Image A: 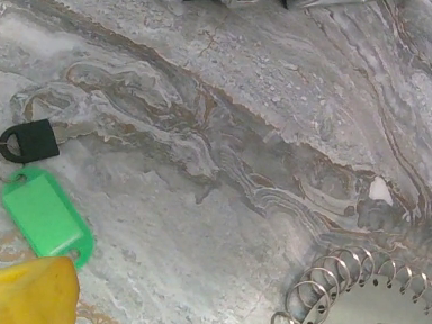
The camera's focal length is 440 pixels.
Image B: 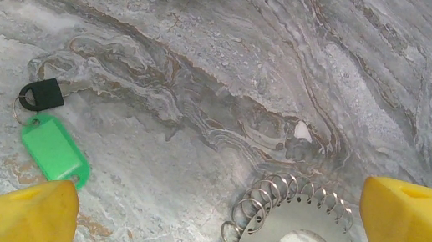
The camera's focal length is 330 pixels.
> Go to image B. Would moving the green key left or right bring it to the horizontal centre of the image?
Right.
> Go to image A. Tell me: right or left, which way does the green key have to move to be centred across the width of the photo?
Right.
